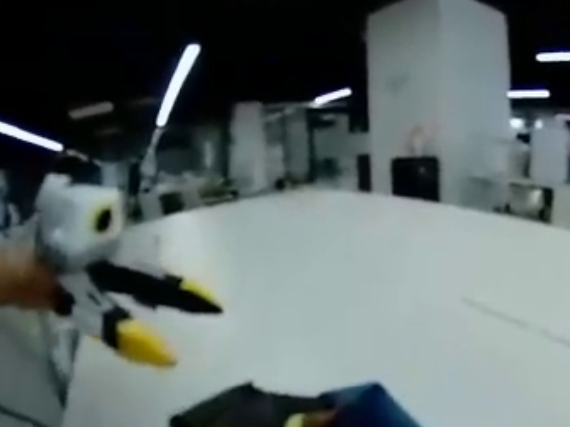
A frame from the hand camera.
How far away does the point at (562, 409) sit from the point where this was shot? about 0.21 metres
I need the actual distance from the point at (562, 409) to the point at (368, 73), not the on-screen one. about 3.57 metres
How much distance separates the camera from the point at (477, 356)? about 0.33 metres
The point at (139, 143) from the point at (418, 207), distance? about 5.41 metres
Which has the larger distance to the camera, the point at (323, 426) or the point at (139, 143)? the point at (139, 143)
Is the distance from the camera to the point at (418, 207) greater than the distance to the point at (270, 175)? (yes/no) no
